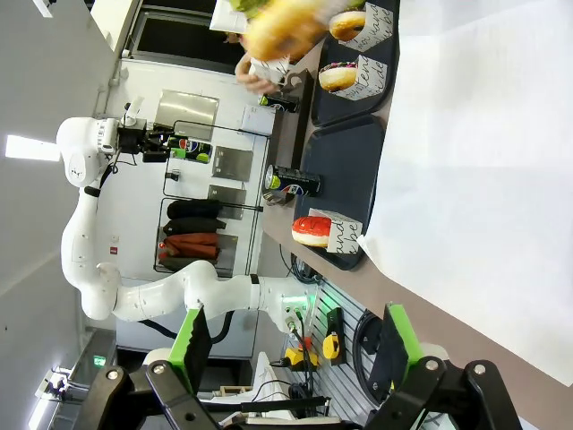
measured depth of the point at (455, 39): 0.3 m.
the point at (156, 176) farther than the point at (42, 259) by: 1.7 m.
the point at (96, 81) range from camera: 2.9 m.
